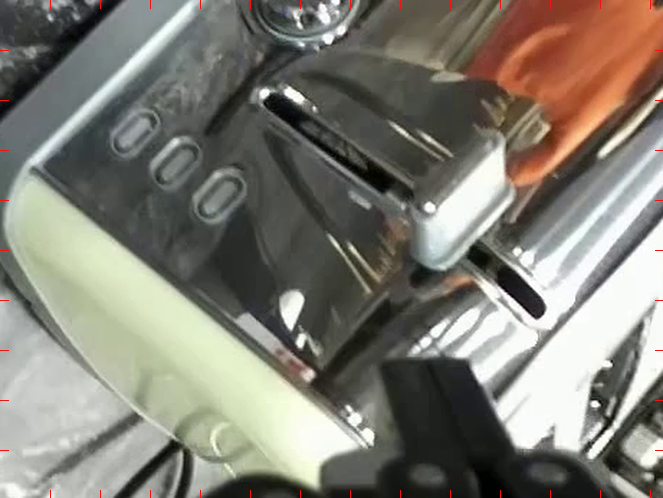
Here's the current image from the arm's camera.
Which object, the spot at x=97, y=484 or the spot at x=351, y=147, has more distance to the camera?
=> the spot at x=97, y=484
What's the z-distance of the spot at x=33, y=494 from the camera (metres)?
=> around 0.455 m
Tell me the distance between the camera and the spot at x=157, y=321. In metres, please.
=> around 0.283 m
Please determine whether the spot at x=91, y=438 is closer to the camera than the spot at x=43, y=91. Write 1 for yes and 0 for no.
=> 0
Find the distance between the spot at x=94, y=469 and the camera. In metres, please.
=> around 0.488 m
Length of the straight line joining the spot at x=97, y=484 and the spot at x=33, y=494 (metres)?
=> around 0.047 m
